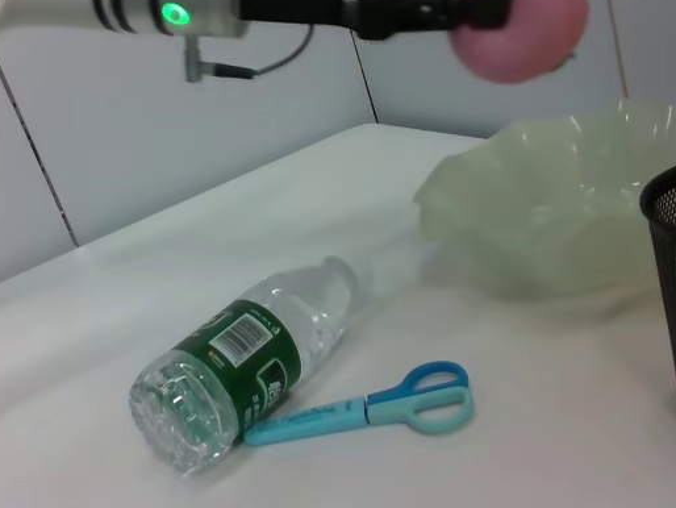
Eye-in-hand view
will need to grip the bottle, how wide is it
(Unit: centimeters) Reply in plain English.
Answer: A gripper closing on the bottle needs an opening of about 5.7 cm.
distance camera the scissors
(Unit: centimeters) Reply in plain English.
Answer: In this image, the depth of the scissors is roughly 41.6 cm.
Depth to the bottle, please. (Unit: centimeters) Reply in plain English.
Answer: The camera's distance to the bottle comes out to 41.3 cm.
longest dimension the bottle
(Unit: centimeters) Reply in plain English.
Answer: The object referred to as the bottle is roughly 16.3 cm long.
